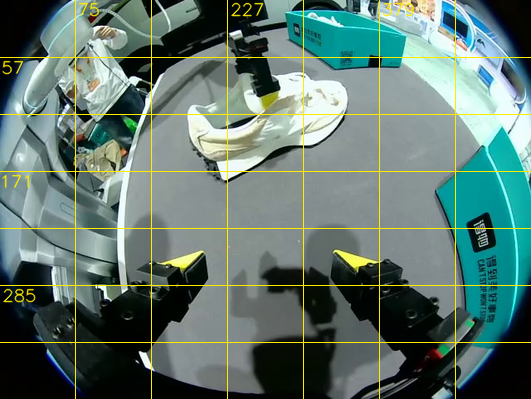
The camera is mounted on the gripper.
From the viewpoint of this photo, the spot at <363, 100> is 31.5 centimeters away.
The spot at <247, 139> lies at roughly 23.0 centimeters from the camera.
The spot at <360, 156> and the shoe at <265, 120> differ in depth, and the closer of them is the shoe at <265, 120>.
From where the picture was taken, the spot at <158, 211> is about 28.8 centimeters away.
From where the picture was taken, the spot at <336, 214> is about 23.2 centimeters away.
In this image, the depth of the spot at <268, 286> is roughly 20.8 centimeters.
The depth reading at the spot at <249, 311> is 19.6 centimeters.
